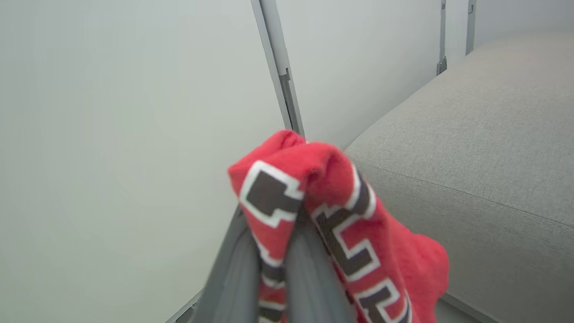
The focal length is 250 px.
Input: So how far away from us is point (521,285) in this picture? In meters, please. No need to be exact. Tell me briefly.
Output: 0.35m from the camera.
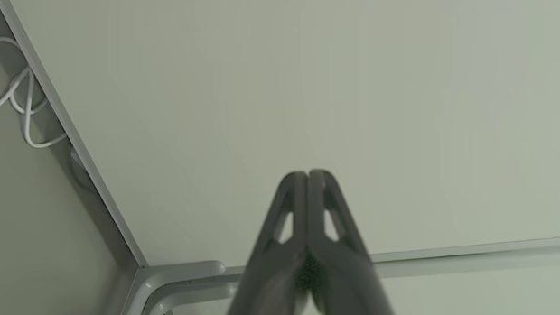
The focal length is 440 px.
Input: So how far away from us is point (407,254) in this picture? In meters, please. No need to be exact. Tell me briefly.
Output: 0.86m from the camera.
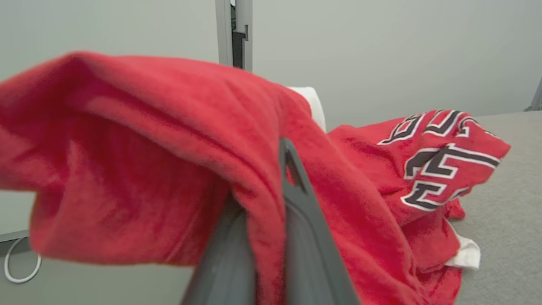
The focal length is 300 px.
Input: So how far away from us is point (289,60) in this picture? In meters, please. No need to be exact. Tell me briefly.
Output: 0.70m from the camera.
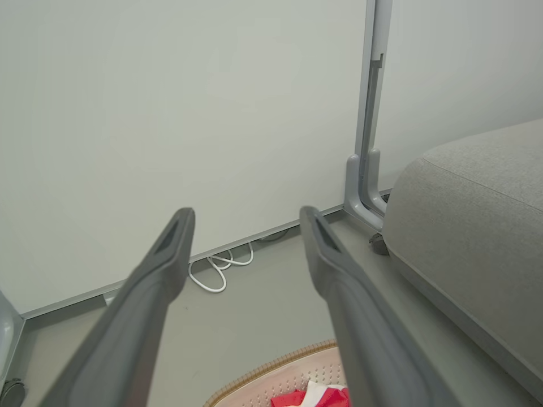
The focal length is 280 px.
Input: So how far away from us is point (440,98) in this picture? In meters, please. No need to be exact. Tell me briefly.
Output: 0.85m from the camera.
